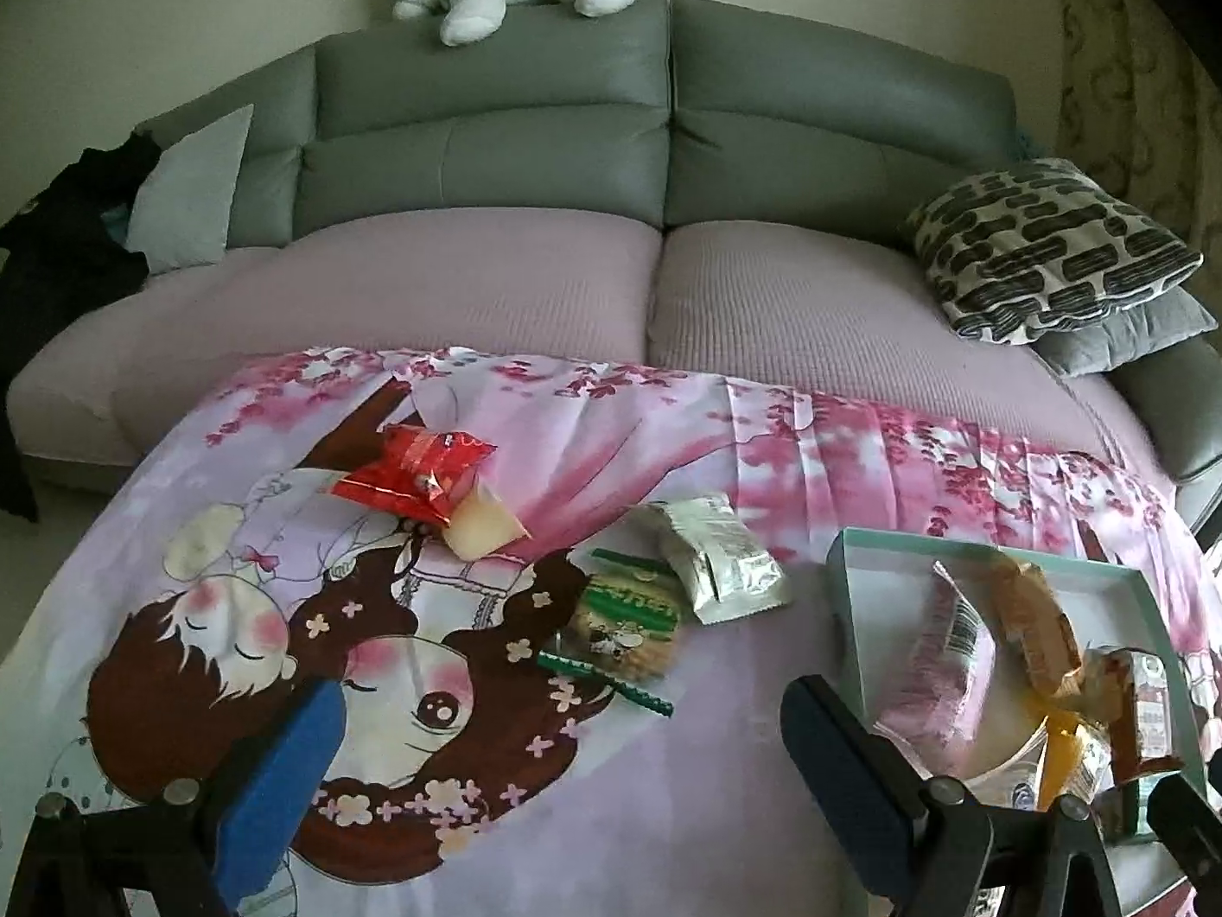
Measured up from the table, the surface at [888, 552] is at 0.7 in.
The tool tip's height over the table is 4.1 in.
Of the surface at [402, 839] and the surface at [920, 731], the surface at [402, 839] is lower.
